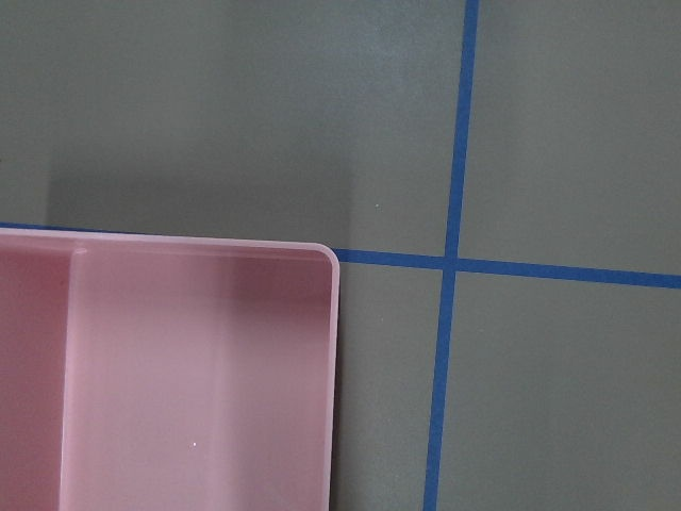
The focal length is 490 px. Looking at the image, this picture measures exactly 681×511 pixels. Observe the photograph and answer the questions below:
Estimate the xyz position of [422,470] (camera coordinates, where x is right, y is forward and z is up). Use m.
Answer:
(0.063, 0.384, -0.169)

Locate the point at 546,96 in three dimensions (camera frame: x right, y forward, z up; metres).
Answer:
(0.157, 0.378, 0.121)

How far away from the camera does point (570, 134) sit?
1.235 ft

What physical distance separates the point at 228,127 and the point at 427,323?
0.224 m

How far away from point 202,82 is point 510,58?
0.806ft

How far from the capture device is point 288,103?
396 mm

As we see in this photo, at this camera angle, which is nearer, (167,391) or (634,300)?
(634,300)

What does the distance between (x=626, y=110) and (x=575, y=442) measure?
256 mm

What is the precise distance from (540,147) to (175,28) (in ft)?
1.015

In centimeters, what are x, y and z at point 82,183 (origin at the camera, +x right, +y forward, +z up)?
(-21.7, 41.1, 5.9)

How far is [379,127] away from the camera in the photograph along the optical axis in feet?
1.277

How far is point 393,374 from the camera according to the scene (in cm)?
38.7

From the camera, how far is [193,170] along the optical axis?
0.402 metres

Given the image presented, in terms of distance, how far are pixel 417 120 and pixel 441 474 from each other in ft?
0.908

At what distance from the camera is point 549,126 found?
37.8cm

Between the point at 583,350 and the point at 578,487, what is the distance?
4.09 inches

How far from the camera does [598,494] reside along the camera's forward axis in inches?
14.64

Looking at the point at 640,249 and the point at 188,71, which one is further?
the point at 188,71

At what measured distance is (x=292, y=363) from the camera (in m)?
0.390

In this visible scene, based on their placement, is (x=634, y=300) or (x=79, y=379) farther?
(x=79, y=379)

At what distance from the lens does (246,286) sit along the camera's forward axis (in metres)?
0.394
